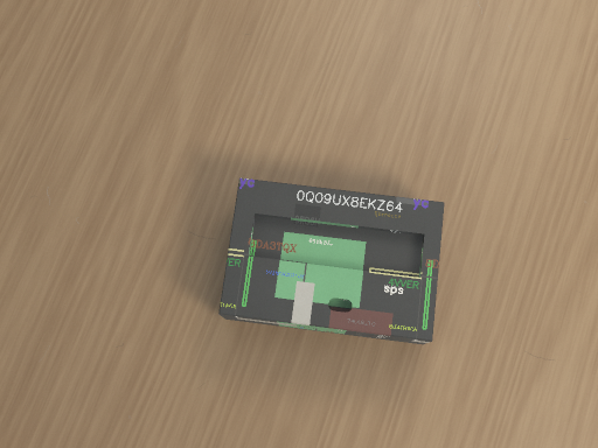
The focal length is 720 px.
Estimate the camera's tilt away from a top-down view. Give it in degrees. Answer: Roughly 13°.
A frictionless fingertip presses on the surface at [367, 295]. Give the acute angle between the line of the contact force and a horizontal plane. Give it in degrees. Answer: Roughly 90°.
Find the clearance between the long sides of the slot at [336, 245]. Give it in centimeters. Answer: Roughly 2 centimeters.
